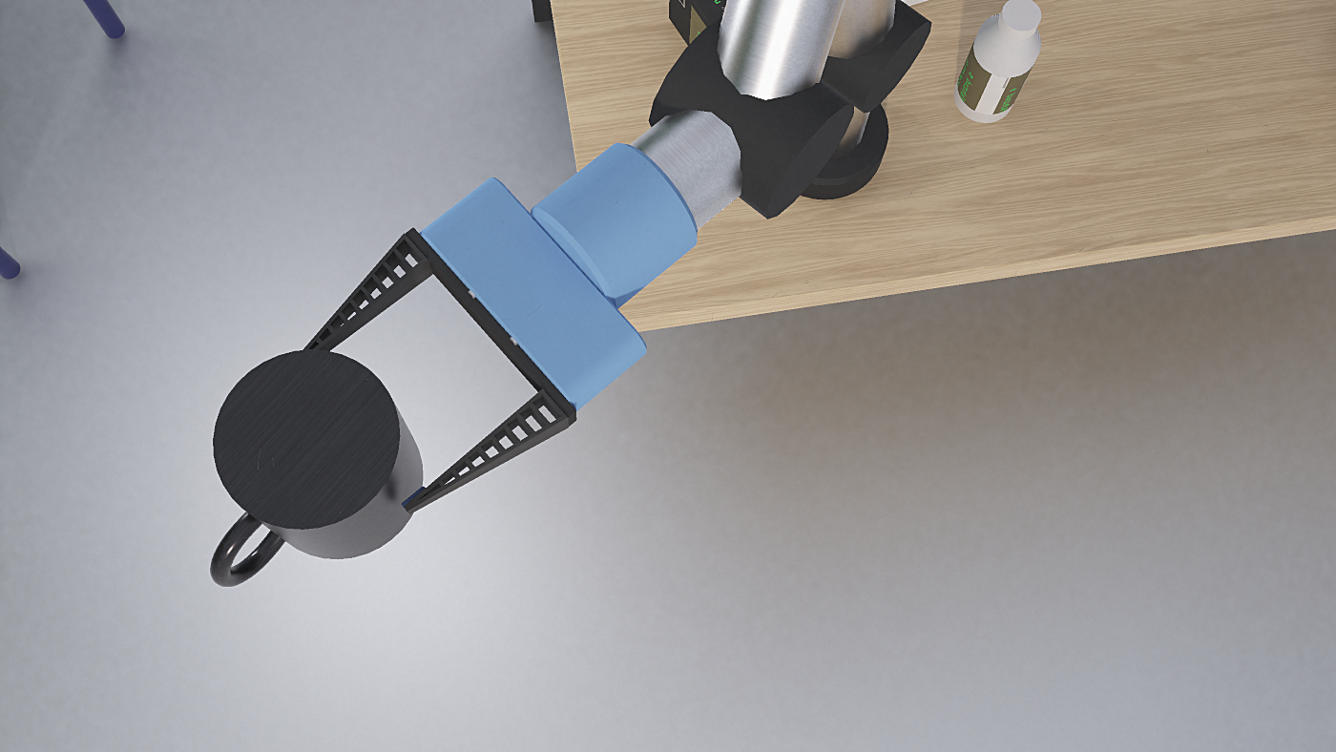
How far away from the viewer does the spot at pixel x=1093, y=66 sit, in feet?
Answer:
The range from the camera to the spot at pixel x=1093, y=66 is 4.0 ft.
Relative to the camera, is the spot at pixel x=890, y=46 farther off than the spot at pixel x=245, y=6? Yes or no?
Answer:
no
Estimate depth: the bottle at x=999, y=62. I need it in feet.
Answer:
The scene depth at the bottle at x=999, y=62 is 3.6 ft.
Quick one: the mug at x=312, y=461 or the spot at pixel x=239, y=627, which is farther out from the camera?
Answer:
Between the spot at pixel x=239, y=627 and the mug at x=312, y=461, the greater distance from the camera belongs to the spot at pixel x=239, y=627.
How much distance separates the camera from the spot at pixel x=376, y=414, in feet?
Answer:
In camera coordinates, the spot at pixel x=376, y=414 has a depth of 2.2 ft.
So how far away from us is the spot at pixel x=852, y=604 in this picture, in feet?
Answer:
The distance from the camera to the spot at pixel x=852, y=604 is 5.8 ft.
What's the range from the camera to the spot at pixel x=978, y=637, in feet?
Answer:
The estimated depth of the spot at pixel x=978, y=637 from the camera is 5.8 ft.
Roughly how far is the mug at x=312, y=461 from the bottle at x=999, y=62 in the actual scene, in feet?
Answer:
In the real scene, the mug at x=312, y=461 and the bottle at x=999, y=62 are separated by 2.2 ft, point to point.
